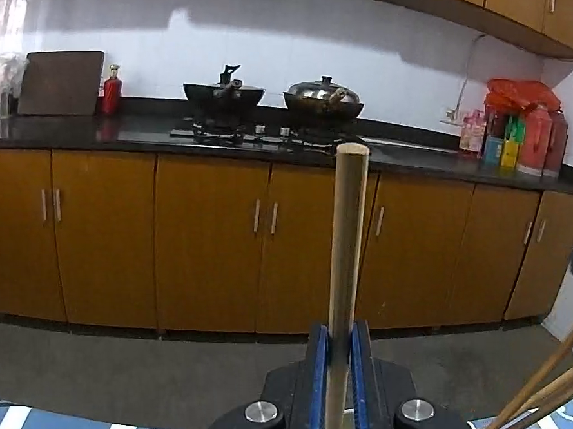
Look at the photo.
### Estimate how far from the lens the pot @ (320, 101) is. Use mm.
Its depth is about 1423 mm.

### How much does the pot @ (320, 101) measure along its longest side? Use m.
0.283 m, roughly.

